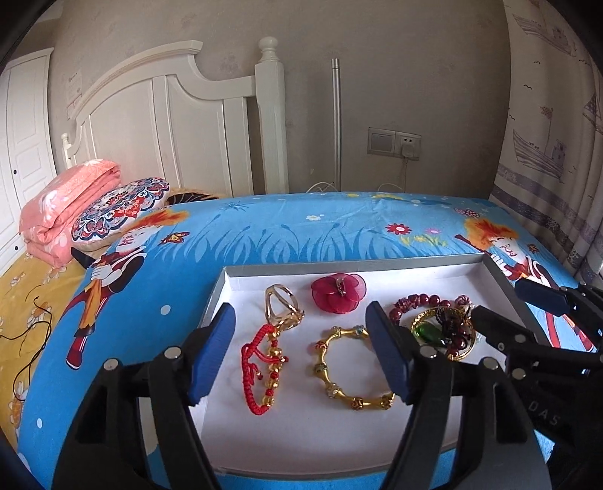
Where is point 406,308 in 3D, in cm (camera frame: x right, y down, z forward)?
(9.3, 5.3, 18.5)

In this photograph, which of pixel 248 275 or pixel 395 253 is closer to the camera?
pixel 248 275

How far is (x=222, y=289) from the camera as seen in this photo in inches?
7.64

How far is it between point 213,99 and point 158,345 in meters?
0.741

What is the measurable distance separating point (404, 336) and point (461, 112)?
31.36 inches

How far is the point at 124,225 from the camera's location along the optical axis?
1.502 ft

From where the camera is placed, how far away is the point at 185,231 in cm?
31.8

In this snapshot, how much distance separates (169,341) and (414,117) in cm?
78.8

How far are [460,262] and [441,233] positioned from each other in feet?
0.355

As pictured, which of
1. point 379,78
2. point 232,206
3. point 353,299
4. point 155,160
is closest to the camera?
point 353,299

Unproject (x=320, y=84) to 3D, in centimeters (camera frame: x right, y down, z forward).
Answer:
(5.9, -49.8, 58.1)

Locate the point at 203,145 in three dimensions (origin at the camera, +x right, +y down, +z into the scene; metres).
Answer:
(-0.342, -0.360, 0.708)

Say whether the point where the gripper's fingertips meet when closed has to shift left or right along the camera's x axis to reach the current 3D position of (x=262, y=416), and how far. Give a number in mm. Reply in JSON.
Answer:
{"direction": "left", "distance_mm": 25}

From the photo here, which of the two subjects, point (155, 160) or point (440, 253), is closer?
point (440, 253)

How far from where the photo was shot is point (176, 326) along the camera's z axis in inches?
7.34

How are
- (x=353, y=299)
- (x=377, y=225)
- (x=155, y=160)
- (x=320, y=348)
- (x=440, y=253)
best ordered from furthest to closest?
1. (x=155, y=160)
2. (x=377, y=225)
3. (x=440, y=253)
4. (x=353, y=299)
5. (x=320, y=348)

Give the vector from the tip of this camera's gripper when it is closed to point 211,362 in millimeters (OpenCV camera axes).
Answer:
(-34, 10, -52)

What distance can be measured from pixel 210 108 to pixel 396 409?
848 mm

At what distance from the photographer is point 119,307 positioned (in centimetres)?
19.8

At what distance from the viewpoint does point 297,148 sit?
71.0cm

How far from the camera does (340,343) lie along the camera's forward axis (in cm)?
16.9

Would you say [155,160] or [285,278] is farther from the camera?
[155,160]

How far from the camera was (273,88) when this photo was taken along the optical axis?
55.4 cm

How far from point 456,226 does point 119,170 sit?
4.158 ft

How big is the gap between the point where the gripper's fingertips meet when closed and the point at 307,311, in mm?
68

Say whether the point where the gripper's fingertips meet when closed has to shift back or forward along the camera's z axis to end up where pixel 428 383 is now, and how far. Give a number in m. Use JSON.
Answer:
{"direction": "back", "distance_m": 0.075}

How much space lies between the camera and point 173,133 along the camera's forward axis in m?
0.696
